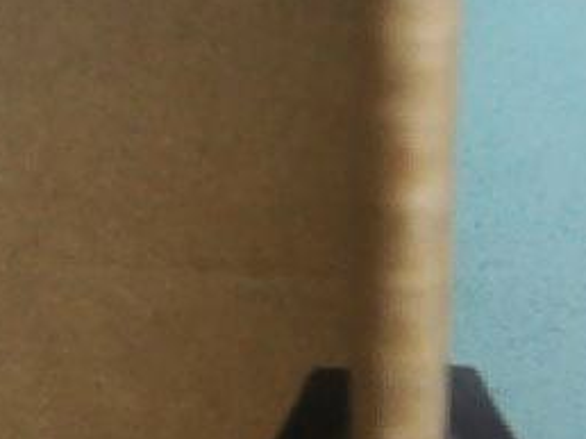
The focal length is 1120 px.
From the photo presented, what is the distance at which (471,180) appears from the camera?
1.462 ft

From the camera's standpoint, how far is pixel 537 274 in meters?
0.429

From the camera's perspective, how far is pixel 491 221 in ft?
1.438

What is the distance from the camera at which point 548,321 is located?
42.1 centimetres

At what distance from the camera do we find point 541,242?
433mm

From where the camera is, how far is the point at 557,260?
430mm

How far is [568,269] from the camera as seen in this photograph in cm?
42.8
